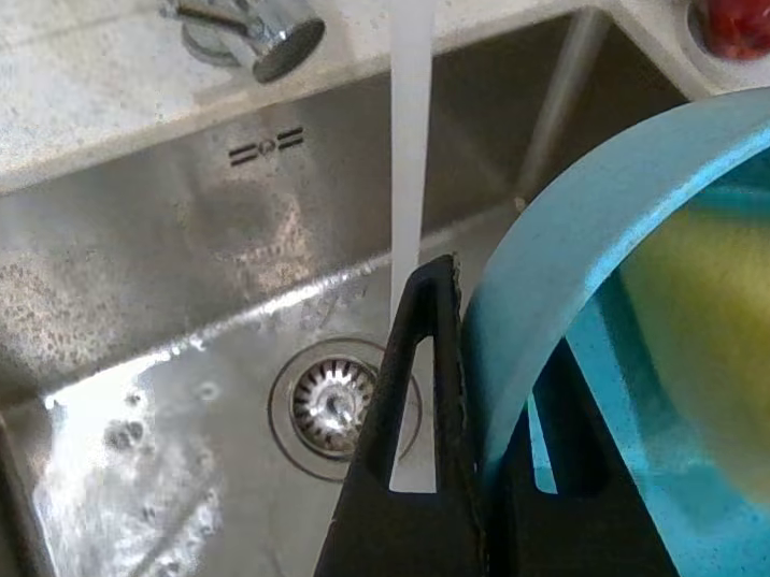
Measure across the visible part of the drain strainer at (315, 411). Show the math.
Physical size ≈ 10.6 cm
Edges: (297, 465), (340, 339)
Apparent size = sqrt((340 - 297)^2 + (465 - 339)^2) = 133 px
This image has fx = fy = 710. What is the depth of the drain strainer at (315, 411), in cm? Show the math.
Depth = focal length * physical size / apparent size = 710 * 10.6 / 133 = 56.6 cm
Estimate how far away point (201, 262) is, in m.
0.480
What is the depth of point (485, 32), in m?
0.451
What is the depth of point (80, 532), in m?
0.483
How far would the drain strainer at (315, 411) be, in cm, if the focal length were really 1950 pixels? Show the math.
Depth = focal length * physical size / apparent size = 1950 * 10.6 / 133 = 155.4 cm
